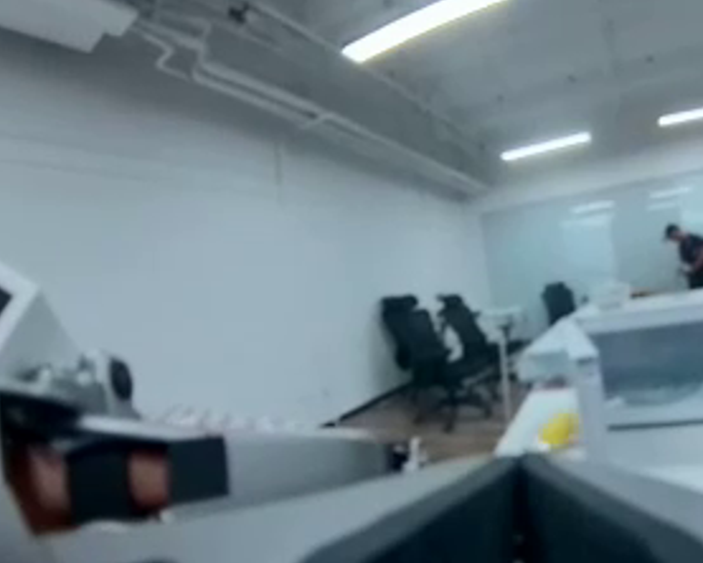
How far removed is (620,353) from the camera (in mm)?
802

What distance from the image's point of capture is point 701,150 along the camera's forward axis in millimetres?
3729

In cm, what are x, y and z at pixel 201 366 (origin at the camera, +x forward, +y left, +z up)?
(301.4, 113.6, -61.8)

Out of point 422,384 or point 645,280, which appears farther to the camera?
point 645,280

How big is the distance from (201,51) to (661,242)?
19.008 ft

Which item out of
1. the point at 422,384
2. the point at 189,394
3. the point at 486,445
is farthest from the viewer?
the point at 422,384

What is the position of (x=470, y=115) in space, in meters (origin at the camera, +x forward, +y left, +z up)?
(5.258, -1.632, 2.514)

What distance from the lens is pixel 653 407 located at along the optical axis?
0.585m

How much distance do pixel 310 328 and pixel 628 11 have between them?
4554 millimetres

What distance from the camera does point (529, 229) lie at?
5.629 metres

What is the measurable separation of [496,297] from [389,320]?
9.395 ft

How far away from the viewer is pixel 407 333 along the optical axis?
359.8 cm

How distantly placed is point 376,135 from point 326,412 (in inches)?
109.70

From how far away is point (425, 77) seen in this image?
14.614 ft

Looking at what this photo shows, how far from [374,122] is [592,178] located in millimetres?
3447

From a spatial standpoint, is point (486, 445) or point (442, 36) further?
point (442, 36)

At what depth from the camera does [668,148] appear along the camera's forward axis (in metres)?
4.069

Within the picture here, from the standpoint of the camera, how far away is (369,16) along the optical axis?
129.83 inches

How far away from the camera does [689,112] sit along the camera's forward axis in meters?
3.128

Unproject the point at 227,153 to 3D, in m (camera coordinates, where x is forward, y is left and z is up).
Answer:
(3.371, 1.096, 1.057)

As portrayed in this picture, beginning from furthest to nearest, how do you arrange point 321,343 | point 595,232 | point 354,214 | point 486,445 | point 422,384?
1. point 595,232
2. point 354,214
3. point 321,343
4. point 422,384
5. point 486,445

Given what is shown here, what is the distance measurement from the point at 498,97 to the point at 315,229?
3.326 m

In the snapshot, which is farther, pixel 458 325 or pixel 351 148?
pixel 351 148
